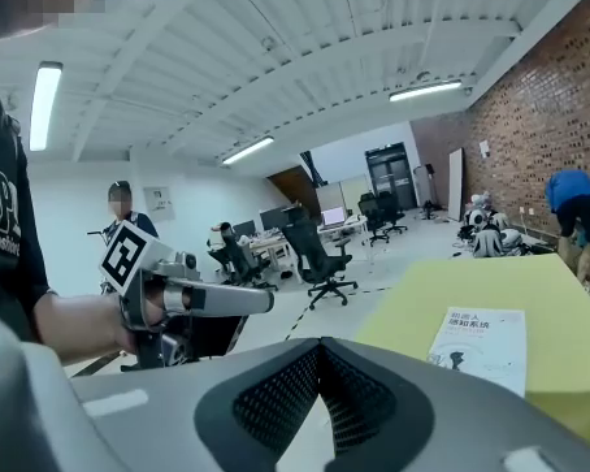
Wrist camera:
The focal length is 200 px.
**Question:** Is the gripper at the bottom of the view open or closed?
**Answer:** The gripper looks closed, with its two dark fingers meeting at the tips.

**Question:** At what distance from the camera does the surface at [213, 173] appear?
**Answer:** approximately 4.4 meters

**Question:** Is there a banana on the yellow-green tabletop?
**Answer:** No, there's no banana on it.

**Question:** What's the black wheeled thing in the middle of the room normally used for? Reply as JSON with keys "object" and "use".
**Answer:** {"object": "office chair", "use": "sitting at a desk"}

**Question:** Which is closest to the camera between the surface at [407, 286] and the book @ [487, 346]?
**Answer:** the book @ [487, 346]

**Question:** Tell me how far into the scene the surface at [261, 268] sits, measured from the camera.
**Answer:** approximately 2.9 meters

